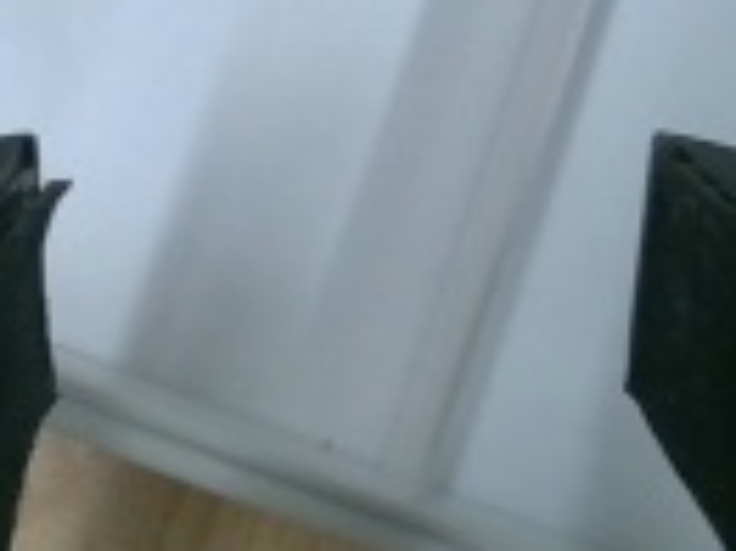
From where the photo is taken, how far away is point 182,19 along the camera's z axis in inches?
5.82

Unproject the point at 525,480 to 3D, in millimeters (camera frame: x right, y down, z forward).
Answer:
(18, 24, 150)

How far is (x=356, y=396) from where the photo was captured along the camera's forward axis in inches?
5.84

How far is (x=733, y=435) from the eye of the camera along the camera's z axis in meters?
0.09

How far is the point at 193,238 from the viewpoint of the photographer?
14.7 centimetres

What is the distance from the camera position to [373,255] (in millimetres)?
149

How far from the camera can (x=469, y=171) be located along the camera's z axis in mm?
152

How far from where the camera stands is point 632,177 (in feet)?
0.51

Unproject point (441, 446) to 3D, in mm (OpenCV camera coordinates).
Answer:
(8, 20, 149)

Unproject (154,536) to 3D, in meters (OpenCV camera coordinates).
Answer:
(-0.026, 0.030, 0.145)

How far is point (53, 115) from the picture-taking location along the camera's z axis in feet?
0.48

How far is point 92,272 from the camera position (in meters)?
0.14
